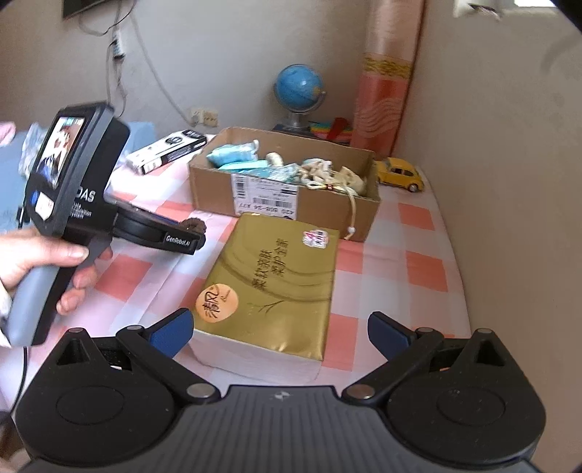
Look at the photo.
range to the globe:
920 millimeters
front-most of the box seen at (x=263, y=304), the yellow toy car:
the box
the box seen at (x=263, y=304) width estimate:
91 millimeters
spatial distance the box seen at (x=263, y=304) to the globe seen at (x=298, y=84):
1007 millimeters
